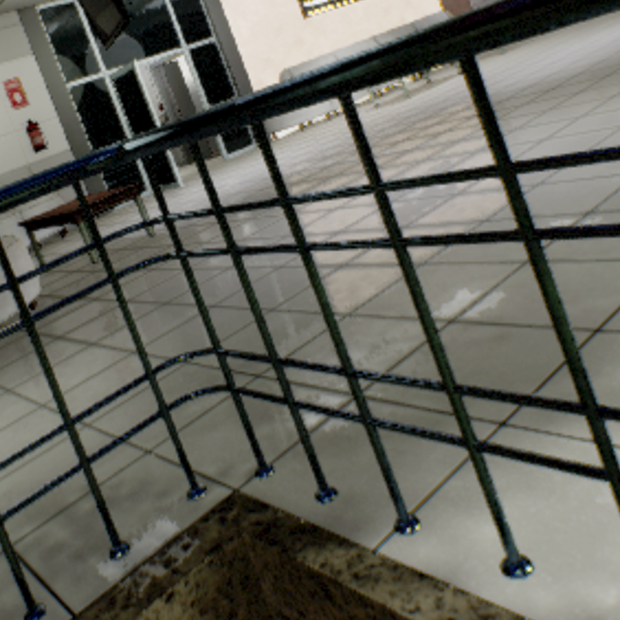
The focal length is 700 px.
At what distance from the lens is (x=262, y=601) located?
1.92m

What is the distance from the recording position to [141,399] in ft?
9.39

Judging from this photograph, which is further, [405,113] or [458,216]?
[405,113]

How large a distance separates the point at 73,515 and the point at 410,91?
35.6 feet

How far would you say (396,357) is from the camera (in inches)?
97.9

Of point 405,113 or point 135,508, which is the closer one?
point 135,508

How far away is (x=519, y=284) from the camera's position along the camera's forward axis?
2.72 metres

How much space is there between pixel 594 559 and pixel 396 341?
3.89ft

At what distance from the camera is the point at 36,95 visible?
9.33 m

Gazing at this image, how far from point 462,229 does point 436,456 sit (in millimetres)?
1856

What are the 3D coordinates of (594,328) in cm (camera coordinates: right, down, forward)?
(79, 2, 225)

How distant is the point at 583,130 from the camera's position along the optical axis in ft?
15.3

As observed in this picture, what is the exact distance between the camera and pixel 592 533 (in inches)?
60.5

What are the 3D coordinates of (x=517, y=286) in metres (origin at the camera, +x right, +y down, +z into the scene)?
(0.72, -0.11, 2.71)

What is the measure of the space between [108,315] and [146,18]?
788 cm

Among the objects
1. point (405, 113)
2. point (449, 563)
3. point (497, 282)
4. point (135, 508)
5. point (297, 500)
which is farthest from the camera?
point (405, 113)

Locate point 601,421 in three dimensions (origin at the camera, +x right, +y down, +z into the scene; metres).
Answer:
(0.42, 0.15, 1.20)

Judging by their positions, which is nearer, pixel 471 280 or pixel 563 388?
pixel 563 388

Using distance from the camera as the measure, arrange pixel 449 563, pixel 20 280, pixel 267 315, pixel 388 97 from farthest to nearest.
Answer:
pixel 388 97 → pixel 267 315 → pixel 20 280 → pixel 449 563

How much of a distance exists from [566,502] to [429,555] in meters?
0.29

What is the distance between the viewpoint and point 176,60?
13414mm

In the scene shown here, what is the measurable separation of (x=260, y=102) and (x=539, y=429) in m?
1.06

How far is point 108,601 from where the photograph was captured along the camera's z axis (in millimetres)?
1767
